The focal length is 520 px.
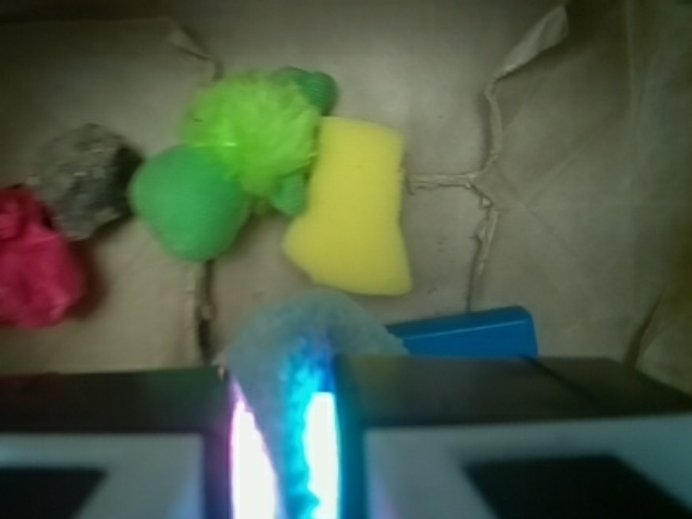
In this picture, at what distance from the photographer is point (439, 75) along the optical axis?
7.16 inches

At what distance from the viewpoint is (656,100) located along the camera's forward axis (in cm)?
17.7

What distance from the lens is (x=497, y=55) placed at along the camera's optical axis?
0.180m

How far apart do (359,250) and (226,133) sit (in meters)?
0.055

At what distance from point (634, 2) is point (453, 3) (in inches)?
2.30

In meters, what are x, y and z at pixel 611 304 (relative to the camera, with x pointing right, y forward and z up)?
(0.096, 0.199, -0.016)

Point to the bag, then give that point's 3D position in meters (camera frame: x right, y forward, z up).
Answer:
(570, 199), at (0.079, 0.192, 0.021)

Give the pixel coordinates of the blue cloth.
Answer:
(301,336)

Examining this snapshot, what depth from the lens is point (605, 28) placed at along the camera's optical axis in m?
0.174

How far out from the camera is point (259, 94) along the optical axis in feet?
0.474

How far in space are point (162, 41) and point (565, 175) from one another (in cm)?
15.1

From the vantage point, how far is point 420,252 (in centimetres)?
19.4

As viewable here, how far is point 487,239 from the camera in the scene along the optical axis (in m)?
0.192

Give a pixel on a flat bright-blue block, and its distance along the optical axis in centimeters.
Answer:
[470,330], 18.5 centimeters

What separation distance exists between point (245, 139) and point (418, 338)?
9.1 cm

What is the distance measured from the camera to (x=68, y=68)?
0.170 metres

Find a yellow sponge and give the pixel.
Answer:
(348,208)

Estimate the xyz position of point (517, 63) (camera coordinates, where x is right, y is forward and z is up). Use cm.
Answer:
(5.5, 16.6, 6.2)
